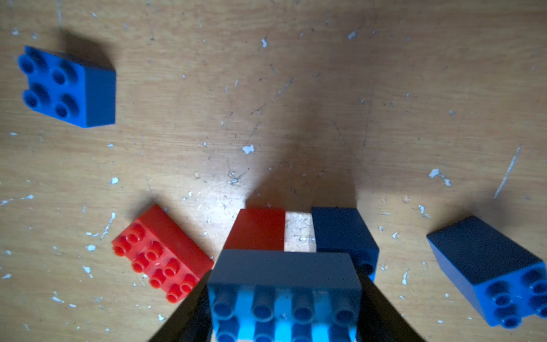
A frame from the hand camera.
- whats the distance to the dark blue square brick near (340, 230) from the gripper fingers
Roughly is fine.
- The dark blue square brick near (340, 230) is 4 cm away.
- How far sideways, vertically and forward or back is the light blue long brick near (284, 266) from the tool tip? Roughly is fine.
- 0 cm right, 2 cm up and 1 cm back from the fingertips.
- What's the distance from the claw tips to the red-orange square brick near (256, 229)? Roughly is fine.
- Something like 3 cm.
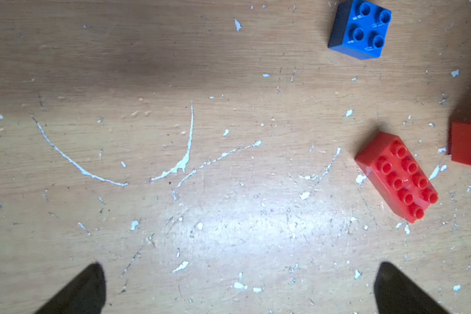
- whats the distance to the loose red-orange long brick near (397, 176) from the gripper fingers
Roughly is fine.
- The loose red-orange long brick near (397, 176) is 17 cm away.
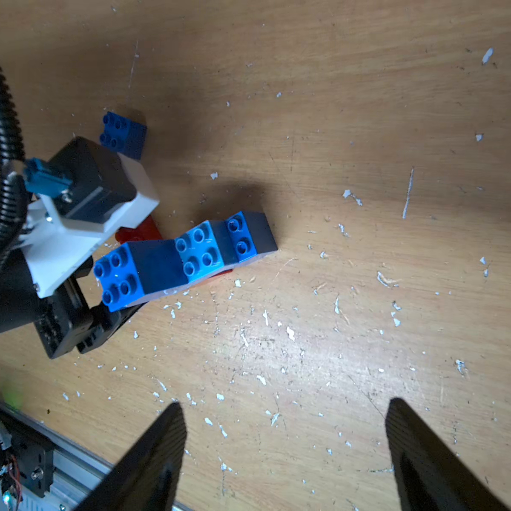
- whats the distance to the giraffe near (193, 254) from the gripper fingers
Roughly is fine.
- The giraffe near (193, 254) is 13 cm away.
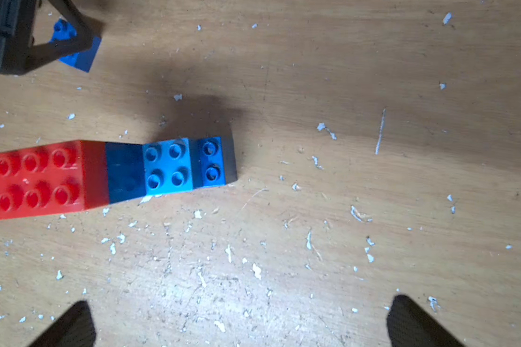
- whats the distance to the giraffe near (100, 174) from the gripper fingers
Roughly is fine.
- The giraffe near (100, 174) is 10 cm away.
